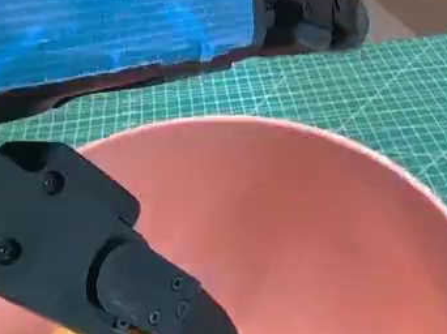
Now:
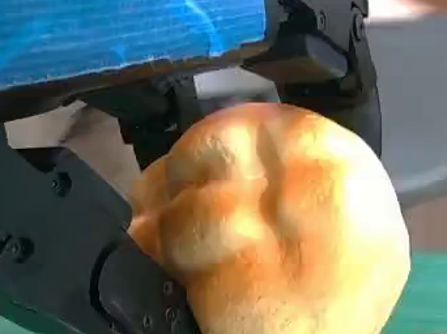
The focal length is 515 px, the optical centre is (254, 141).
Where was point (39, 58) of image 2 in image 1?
on the gripper
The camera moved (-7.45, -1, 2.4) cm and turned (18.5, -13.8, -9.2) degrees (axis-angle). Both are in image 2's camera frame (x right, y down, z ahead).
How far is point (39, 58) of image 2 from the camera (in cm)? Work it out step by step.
Match in image 1: it moves with the camera, so can't triangulate
Estimated depth ≈ 6.0 cm
